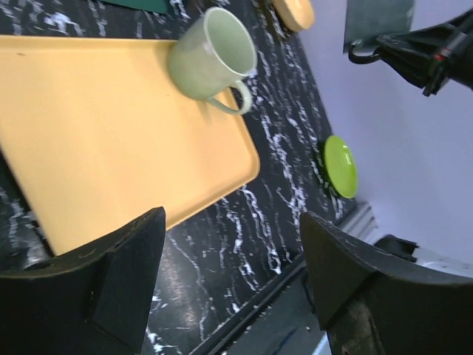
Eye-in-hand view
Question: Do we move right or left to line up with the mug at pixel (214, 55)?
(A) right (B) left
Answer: (B)

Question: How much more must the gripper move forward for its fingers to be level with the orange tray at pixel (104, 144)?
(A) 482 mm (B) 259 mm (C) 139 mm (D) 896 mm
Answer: (C)

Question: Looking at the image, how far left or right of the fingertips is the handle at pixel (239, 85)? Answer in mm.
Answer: Right by 2 mm

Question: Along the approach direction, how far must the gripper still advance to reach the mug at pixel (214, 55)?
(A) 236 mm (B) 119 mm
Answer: (A)

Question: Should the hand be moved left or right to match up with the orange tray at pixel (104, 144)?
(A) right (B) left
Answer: (B)

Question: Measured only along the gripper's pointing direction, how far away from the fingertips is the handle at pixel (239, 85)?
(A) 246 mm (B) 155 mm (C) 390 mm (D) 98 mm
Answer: (A)

